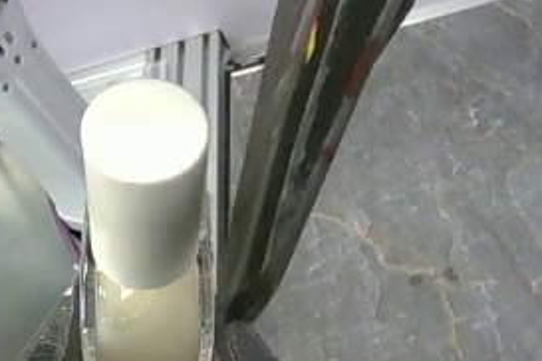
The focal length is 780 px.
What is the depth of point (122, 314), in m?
0.115
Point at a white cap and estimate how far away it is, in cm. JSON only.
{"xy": [141, 135], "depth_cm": 9.2}
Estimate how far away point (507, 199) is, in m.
0.621
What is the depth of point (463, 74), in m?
0.707
